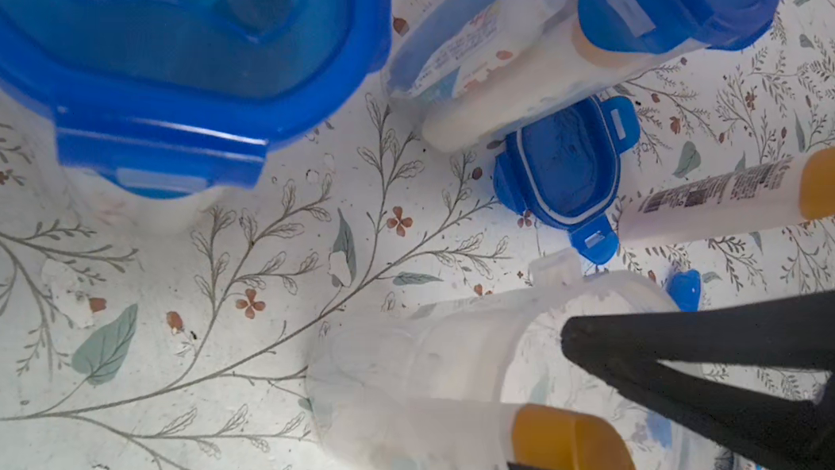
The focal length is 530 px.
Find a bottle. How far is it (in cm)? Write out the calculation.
Location: (820, 184)
Opposite edges: (743, 170), (757, 230)
Apparent size = sqrt((757 - 743)**2 + (230 - 170)**2) = 62 px
Actual size ~ 3.1 cm
Depth = focal length * actual size / apparent size = 530 * 3.1 / 62 = 26.5 cm
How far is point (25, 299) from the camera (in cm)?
20.0
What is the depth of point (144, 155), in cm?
8.9
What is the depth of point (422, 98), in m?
0.250
